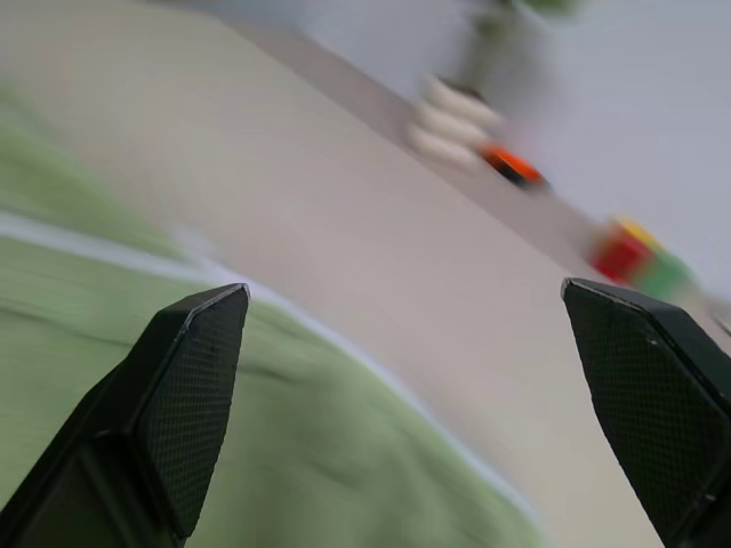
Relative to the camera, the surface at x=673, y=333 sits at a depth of 2.7 in.
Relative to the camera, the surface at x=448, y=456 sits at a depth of 7.9 in.
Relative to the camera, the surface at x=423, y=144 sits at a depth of 21.2 in.
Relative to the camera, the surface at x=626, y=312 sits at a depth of 3.0 in.
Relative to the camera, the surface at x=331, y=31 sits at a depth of 30.9 in.
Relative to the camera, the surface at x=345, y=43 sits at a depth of 30.6 in.
